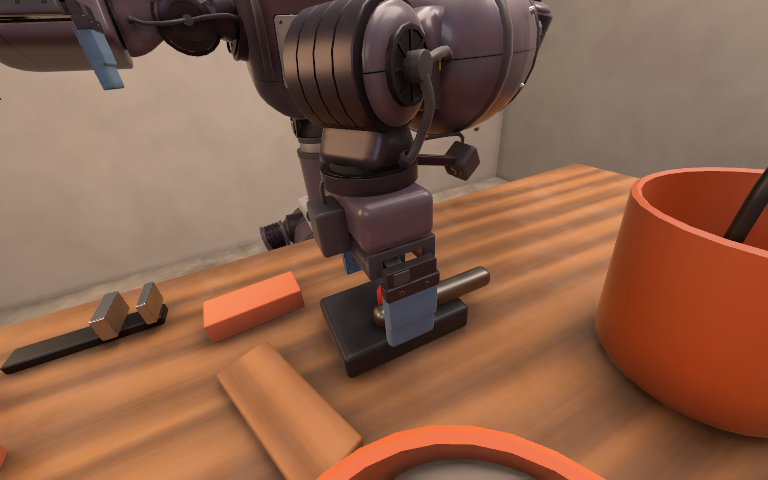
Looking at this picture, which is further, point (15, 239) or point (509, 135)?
point (509, 135)

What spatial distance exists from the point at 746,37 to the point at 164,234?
3083 millimetres

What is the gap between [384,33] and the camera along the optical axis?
0.471ft

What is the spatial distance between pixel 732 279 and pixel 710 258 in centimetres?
1.4

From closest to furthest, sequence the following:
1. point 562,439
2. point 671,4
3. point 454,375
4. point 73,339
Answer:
point 562,439
point 454,375
point 73,339
point 671,4

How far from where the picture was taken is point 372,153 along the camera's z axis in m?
0.179

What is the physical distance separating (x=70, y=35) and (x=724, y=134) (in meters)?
2.300

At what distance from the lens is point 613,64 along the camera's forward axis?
67.71 inches

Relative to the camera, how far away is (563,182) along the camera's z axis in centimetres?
60.1

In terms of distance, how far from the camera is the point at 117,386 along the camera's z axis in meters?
0.275

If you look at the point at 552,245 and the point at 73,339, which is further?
the point at 552,245

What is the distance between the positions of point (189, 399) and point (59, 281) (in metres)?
2.242

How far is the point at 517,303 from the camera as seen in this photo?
324 millimetres

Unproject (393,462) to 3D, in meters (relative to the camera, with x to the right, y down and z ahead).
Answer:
(0.004, 0.100, 0.133)

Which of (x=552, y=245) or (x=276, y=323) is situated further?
(x=552, y=245)

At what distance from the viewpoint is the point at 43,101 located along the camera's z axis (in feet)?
4.520

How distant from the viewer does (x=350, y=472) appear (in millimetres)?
124

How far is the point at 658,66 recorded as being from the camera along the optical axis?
1.545m

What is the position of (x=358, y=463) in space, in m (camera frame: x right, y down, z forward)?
(-0.011, 0.096, 0.126)

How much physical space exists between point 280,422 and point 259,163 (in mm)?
1919

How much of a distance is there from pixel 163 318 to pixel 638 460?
449 mm

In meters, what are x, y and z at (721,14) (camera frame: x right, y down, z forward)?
(1.494, -0.998, 1.307)

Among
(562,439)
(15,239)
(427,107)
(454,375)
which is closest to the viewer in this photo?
(427,107)
